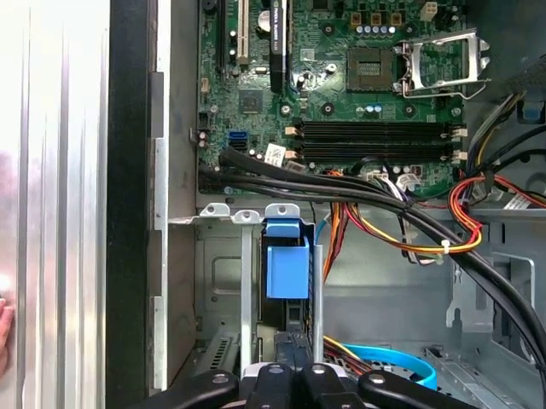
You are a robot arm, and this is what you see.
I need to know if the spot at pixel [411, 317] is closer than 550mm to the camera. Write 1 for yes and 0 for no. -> 1
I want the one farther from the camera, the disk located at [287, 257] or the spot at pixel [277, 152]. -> The spot at pixel [277, 152] is further away.
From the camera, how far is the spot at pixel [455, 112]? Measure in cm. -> Depth: 31.0cm.
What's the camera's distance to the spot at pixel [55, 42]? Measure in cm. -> 33.3cm or so.
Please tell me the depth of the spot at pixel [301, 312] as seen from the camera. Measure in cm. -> I'd estimate 17.7cm.
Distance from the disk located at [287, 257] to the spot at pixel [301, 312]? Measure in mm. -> ~31mm
